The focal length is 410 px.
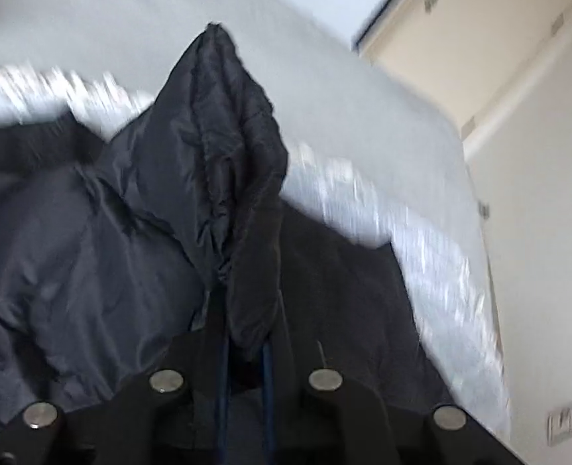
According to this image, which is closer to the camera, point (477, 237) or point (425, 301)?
point (425, 301)

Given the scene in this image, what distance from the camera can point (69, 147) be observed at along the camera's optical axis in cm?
30.7

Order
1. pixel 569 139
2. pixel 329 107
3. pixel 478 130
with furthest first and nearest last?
1. pixel 478 130
2. pixel 569 139
3. pixel 329 107

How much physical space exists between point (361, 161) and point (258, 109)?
23.08 inches

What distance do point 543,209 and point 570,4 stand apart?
4.602 ft

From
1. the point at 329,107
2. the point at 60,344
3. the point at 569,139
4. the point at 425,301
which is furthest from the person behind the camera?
the point at 569,139

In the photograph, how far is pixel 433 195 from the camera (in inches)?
30.48

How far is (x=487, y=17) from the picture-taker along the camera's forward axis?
6.725 ft

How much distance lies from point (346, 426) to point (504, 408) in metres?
0.52

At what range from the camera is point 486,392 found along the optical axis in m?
0.45

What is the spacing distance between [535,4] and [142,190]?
276.5 cm

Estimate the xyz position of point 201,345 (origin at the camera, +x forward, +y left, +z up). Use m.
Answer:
(0.094, 0.020, -0.027)

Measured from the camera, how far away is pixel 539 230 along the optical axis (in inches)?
67.67

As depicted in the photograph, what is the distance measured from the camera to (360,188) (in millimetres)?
596

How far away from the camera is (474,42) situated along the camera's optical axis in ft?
7.12

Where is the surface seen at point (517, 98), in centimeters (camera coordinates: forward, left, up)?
(226.6, -153.1, 83.5)

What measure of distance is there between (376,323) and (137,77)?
0.41 meters

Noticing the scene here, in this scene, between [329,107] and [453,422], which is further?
[329,107]

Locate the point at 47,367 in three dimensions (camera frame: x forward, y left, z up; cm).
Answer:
(19.1, 13.0, -7.8)

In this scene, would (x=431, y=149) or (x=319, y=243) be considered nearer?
(x=319, y=243)

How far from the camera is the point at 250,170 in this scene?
12.2 cm

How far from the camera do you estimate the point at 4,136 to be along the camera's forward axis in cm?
27.2

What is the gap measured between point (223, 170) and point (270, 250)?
0.03 m
